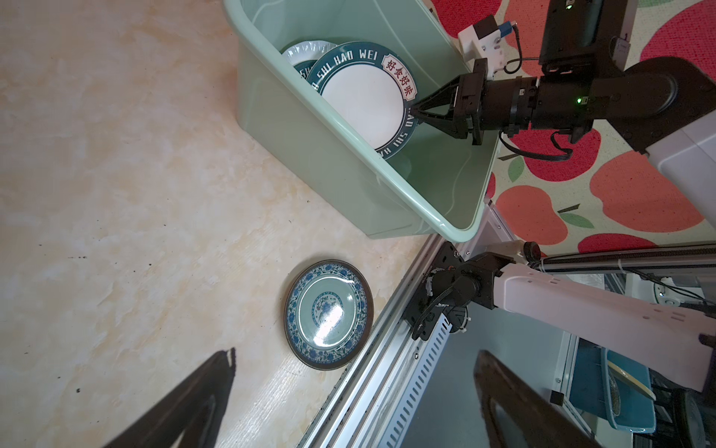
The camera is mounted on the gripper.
Point (271, 154) is how far from point (337, 195) (centimeters)? Tell me briefly. -> It's about 12.6 cm.
Point (325, 223) is how far from point (515, 190) (centimeters)? Tell me briefly. -> It's about 49.8 cm.
Point (317, 344) is how far from point (315, 189) (centimeters)? Tell me briefly. -> It's about 22.9 cm.
What depth does the camera see point (77, 54) at (centimeters)? Tell me briefly. -> Close to 30.8 cm.
Distance of point (337, 195) from the lens (centimeters)? Tell me briefly. -> It's about 39.3 cm away.
